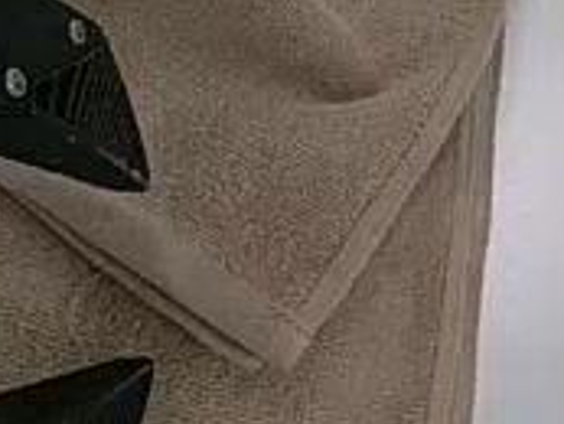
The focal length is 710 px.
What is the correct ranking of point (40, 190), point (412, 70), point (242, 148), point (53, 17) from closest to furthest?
point (53, 17) < point (40, 190) < point (242, 148) < point (412, 70)

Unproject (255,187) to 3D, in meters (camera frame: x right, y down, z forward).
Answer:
(-0.007, -0.008, 0.236)

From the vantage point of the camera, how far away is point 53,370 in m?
0.21

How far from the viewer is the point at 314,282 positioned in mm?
225

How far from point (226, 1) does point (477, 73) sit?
0.323ft

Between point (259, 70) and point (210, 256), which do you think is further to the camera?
point (259, 70)

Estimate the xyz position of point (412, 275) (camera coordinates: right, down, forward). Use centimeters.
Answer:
(4.7, 2.3, 25.1)

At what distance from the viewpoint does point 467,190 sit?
0.882 ft

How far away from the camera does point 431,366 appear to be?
0.24m

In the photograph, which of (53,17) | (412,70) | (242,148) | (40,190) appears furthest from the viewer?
(412,70)

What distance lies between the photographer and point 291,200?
0.775 ft

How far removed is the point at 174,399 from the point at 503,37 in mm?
214

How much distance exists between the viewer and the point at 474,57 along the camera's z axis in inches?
10.88

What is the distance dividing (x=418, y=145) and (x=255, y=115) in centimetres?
5.8

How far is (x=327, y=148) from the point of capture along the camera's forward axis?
0.25 meters

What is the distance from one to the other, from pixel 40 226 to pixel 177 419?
69mm

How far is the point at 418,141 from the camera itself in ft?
0.84

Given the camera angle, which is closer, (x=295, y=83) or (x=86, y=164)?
(x=86, y=164)

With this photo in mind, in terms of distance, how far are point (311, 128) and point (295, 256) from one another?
4.8 centimetres

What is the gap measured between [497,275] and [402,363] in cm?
6.2

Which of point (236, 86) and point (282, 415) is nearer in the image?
point (282, 415)

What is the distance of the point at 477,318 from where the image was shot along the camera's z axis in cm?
25.7

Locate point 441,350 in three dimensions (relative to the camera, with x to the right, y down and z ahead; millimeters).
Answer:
(57, 49, 243)
